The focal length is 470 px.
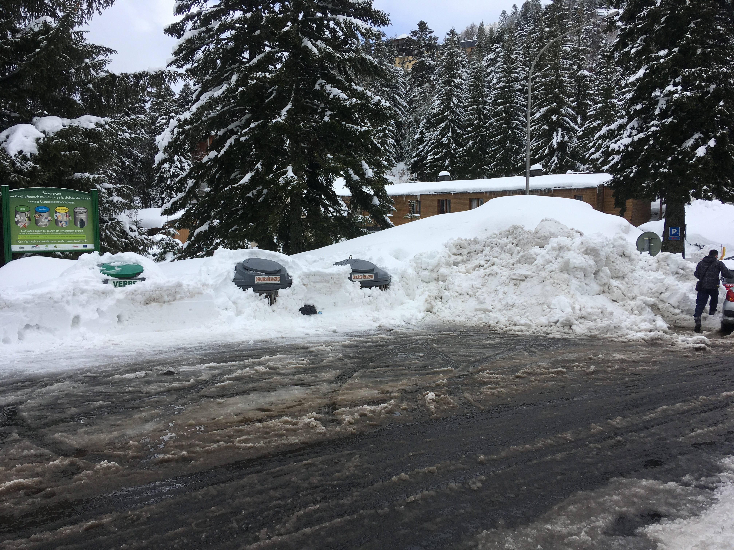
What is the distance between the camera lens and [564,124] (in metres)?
45.4

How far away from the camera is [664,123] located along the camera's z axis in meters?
19.8

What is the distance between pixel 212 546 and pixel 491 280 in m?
9.15

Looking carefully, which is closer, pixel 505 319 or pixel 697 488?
pixel 697 488

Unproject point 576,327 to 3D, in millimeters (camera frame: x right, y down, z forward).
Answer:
(4021, 1006, 8953)

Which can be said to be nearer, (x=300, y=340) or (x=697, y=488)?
(x=697, y=488)

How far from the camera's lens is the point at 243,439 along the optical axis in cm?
407

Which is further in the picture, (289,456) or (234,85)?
(234,85)

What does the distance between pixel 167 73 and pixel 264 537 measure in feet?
45.8

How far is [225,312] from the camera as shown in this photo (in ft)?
29.2

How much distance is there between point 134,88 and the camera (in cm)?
1345

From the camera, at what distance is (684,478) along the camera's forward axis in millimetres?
3520

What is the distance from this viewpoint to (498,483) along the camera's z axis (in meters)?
3.40

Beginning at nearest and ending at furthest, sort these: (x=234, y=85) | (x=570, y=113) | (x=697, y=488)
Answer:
(x=697, y=488) < (x=234, y=85) < (x=570, y=113)

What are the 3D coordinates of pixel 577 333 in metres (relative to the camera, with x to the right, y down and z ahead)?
(3.94, 1.09, 8.71)

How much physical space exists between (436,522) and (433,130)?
51515 millimetres

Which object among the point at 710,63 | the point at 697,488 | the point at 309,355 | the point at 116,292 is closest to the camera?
the point at 697,488

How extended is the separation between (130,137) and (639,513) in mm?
15466

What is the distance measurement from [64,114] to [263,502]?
14.9m

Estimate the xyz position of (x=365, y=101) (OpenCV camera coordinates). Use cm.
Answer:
(-6, -518, 1394)

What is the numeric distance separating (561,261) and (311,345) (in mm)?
5963

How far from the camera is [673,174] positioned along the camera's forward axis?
19.5 metres

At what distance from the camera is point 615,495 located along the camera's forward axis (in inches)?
129
